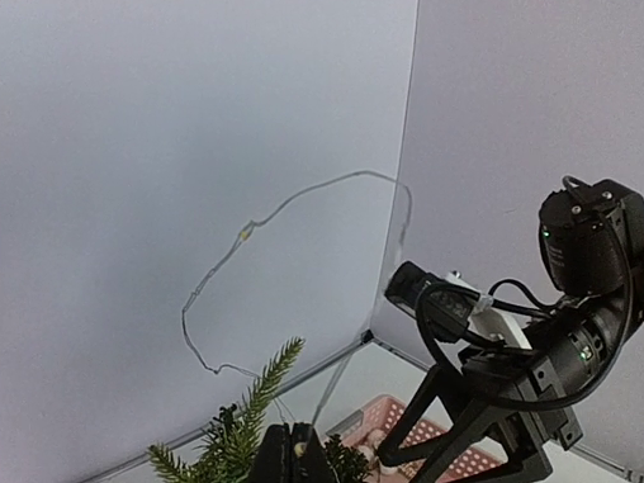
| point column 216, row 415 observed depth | 27.7 in. |
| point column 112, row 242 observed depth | 18.3 in. |
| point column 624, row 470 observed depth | 24.6 in. |
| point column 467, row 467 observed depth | 23.5 in. |
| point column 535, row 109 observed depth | 25.4 in. |
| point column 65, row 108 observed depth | 14.6 in. |
